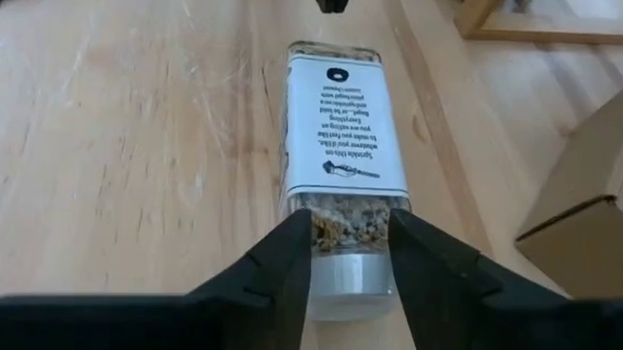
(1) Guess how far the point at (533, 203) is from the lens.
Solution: About 182 millimeters
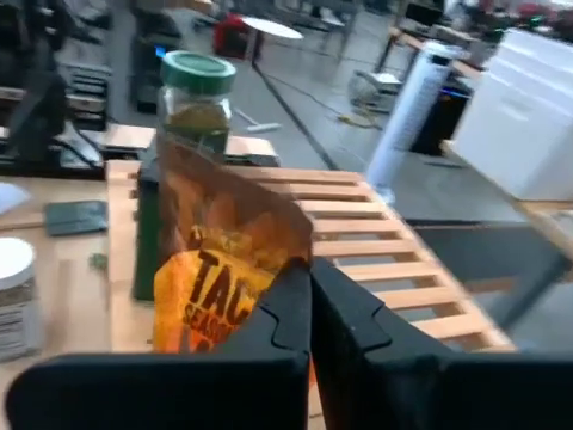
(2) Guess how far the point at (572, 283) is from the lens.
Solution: About 2212 millimeters
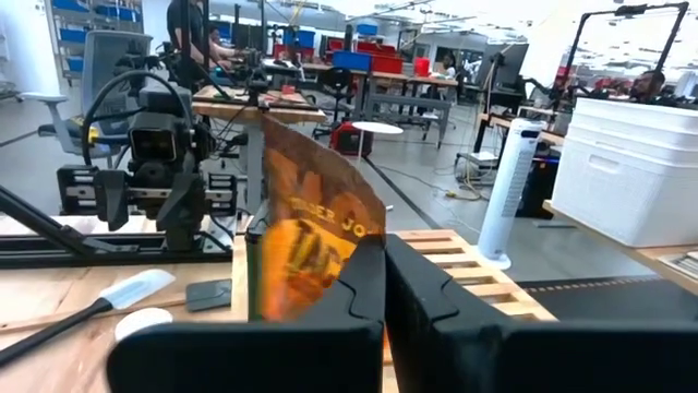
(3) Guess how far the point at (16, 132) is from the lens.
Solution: About 3436 millimeters
